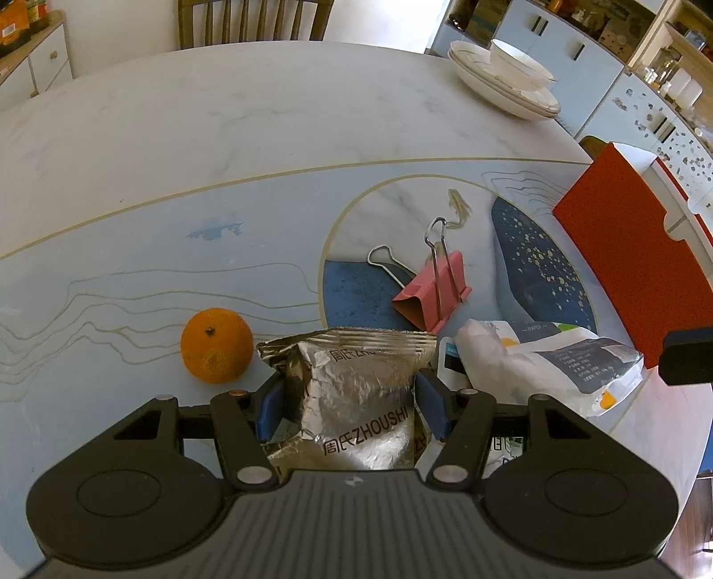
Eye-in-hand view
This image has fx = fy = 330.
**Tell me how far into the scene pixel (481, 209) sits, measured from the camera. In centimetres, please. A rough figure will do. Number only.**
27

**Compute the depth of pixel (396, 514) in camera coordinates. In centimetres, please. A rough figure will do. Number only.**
5

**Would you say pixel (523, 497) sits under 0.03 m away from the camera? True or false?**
false

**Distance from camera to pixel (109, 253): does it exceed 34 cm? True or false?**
false

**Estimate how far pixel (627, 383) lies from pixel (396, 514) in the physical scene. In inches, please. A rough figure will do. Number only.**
6

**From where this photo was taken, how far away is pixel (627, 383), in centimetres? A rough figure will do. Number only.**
13

